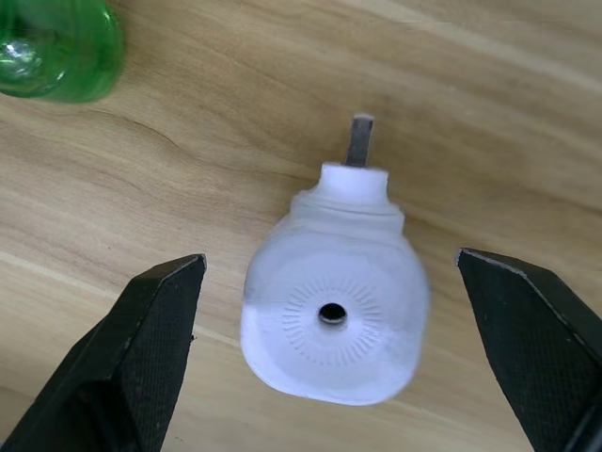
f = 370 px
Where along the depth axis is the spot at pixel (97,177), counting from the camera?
14.0 cm.

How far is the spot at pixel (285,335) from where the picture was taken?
9.8 cm.

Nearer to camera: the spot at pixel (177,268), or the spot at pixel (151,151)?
The spot at pixel (177,268).

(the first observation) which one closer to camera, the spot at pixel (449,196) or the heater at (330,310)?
The heater at (330,310).

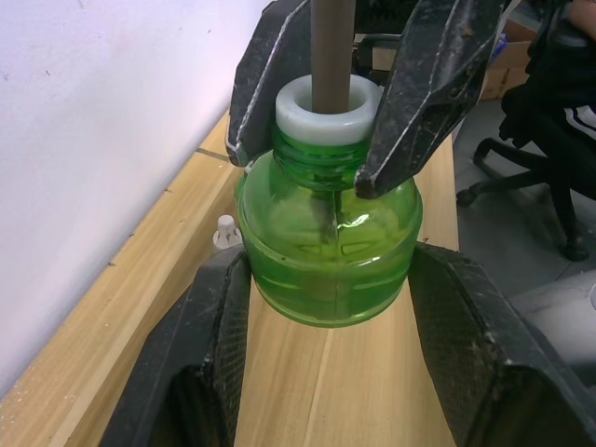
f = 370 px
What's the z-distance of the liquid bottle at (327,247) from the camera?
7.5 cm.

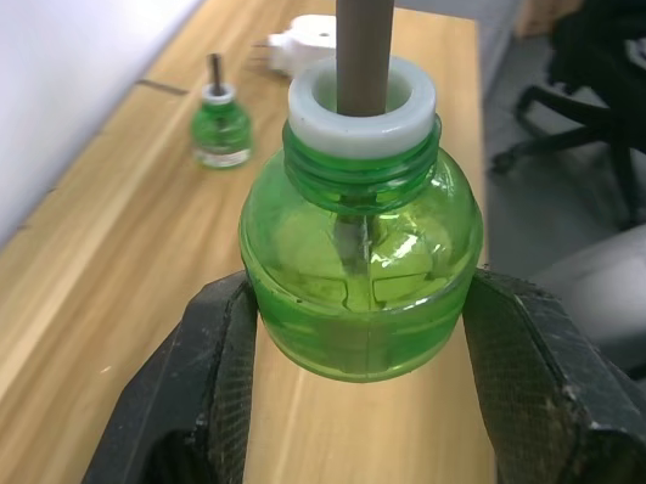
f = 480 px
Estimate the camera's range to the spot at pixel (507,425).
7.5 cm.

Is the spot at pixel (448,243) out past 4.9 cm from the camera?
Yes.

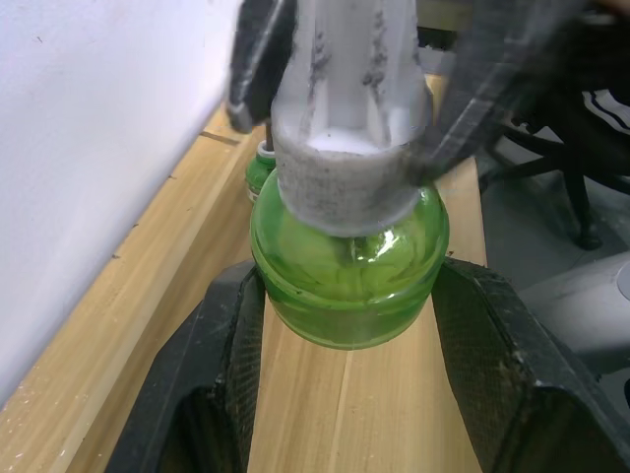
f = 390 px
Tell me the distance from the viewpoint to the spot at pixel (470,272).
7.6 cm.

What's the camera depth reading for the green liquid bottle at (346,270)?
7.3 cm.

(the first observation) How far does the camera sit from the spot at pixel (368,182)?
9.6 cm.

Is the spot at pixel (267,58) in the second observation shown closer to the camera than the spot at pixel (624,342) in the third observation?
Yes.

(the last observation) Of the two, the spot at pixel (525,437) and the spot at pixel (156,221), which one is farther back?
The spot at pixel (156,221).

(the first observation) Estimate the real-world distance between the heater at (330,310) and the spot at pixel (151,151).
8.8 cm.

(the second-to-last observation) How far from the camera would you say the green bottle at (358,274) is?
7.8 cm.

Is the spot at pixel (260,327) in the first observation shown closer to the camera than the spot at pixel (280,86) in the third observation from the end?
No.

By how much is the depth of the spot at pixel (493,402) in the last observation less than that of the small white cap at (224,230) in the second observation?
24.5 cm.

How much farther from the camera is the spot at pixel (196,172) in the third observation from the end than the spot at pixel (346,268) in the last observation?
32.4 cm.

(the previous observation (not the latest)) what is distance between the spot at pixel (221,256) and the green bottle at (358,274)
21.8 cm.

